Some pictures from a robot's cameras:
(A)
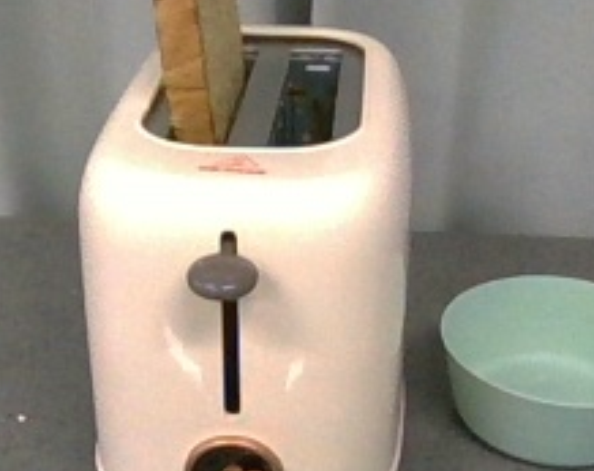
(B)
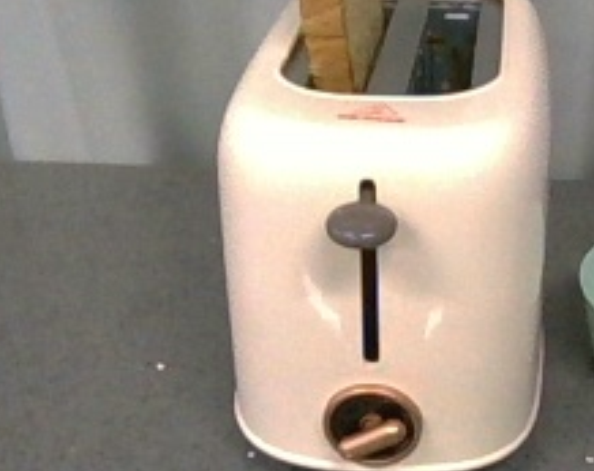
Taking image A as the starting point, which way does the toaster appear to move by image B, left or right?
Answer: Right.
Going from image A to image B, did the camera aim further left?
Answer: Yes.
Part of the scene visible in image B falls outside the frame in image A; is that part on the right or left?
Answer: Left.
